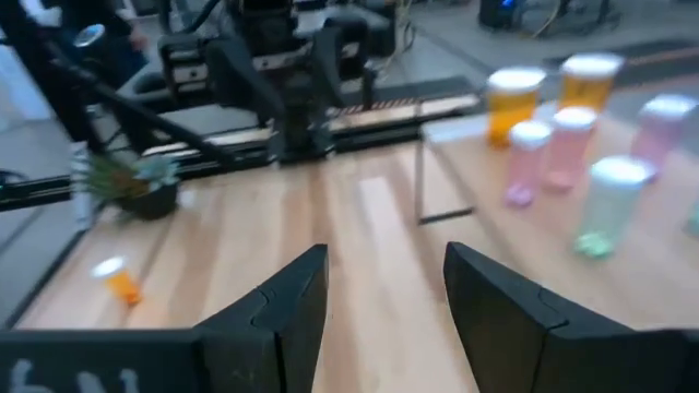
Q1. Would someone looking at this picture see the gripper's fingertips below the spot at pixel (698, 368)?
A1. No

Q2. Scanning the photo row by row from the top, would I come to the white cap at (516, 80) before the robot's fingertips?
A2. Yes

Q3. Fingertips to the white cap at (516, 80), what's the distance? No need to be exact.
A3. ~28 cm

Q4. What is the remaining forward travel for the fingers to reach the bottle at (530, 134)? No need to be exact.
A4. ~15 cm

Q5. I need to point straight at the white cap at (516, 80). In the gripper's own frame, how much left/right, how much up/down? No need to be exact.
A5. Right: 14 cm, then up: 4 cm

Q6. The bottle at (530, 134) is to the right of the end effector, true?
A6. Yes

